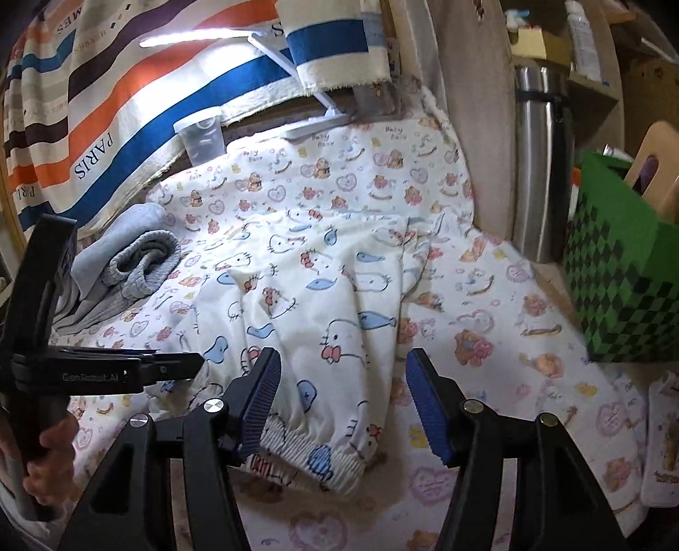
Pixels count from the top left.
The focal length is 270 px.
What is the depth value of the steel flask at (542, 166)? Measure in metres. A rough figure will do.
approx. 0.22 m

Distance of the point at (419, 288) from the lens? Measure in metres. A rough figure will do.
approx. 0.26 m

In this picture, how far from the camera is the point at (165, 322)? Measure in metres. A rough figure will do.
approx. 0.27 m

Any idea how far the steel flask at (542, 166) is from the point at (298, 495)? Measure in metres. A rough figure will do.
approx. 0.36 m

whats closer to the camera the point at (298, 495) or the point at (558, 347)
the point at (298, 495)

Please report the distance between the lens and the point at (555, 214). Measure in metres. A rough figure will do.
approx. 0.23 m

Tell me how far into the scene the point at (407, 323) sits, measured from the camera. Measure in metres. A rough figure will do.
approx. 0.22 m

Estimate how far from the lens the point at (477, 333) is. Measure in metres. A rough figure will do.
approx. 0.20 m

